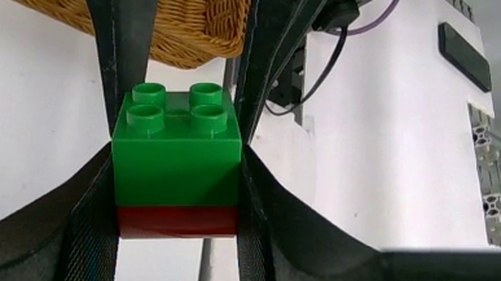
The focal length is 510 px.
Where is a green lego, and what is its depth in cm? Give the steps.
Location: (178, 141)
Opposite edges: (111, 144), (241, 144)
Size in the image = 241 - 111 = 130 px
Actual size: about 3.1 cm
Depth = focal length * actual size / size in the image = 510 * 3.1 / 130 = 12.2 cm
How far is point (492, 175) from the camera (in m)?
0.813
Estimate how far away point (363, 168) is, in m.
0.634
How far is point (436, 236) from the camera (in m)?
0.680
